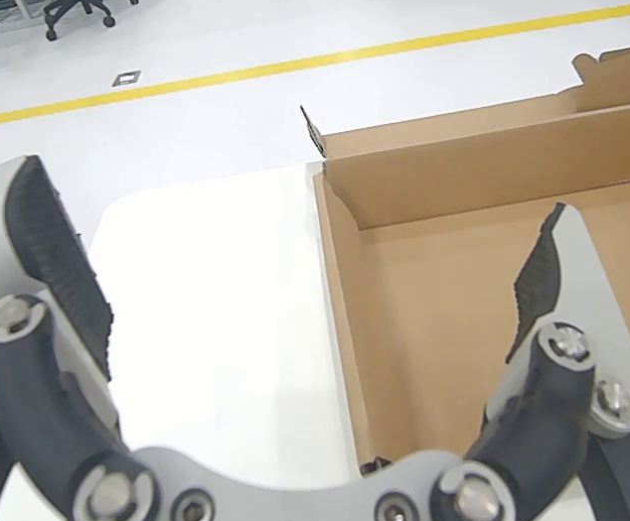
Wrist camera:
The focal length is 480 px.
The camera's distance to the spot at (x=140, y=131) comes out to 1.88 m.
From the lens, the spot at (x=208, y=88) is about 2.01 m away.
Between the spot at (x=65, y=78) and the spot at (x=459, y=279), the one that comes first in depth is the spot at (x=459, y=279).
